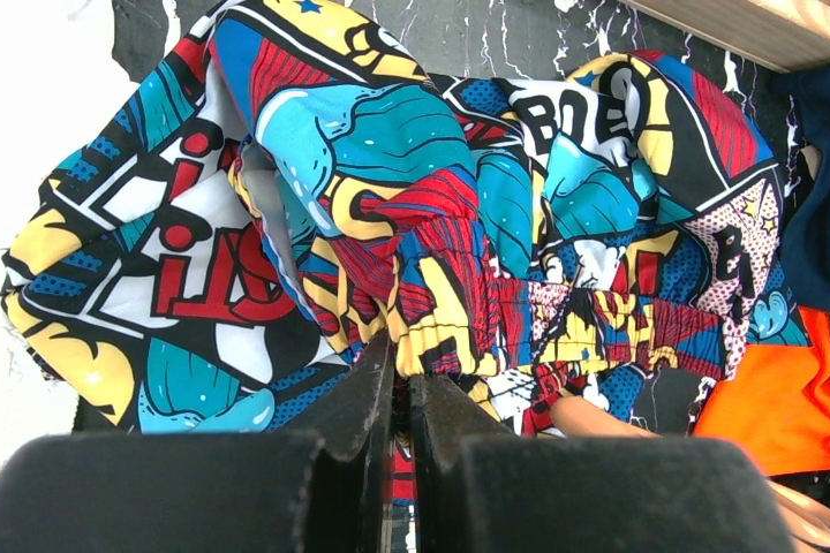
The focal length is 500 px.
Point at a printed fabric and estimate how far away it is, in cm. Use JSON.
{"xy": [318, 196], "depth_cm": 14.7}
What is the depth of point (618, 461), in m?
0.03
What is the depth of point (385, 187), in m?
0.14
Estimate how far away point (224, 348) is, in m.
0.24
